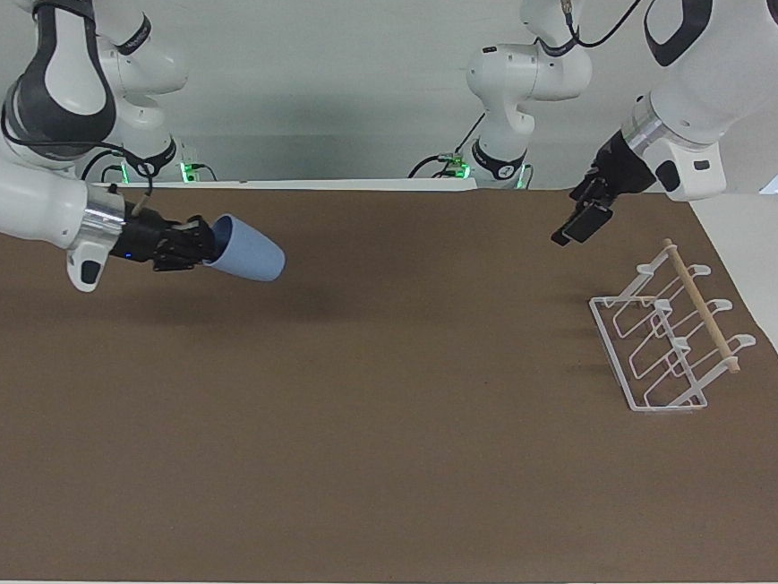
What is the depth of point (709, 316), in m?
0.84
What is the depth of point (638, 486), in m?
0.87
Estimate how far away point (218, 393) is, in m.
0.95
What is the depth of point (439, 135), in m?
1.91
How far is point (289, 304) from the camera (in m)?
1.06
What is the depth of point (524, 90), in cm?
113.1
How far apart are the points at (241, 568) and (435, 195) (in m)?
0.85
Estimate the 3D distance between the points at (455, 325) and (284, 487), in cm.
43.6
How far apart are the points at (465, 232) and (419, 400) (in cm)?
41.5
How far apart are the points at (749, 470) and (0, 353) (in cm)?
128.5
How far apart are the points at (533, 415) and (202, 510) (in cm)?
56.3
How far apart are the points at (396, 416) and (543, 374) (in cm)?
27.8
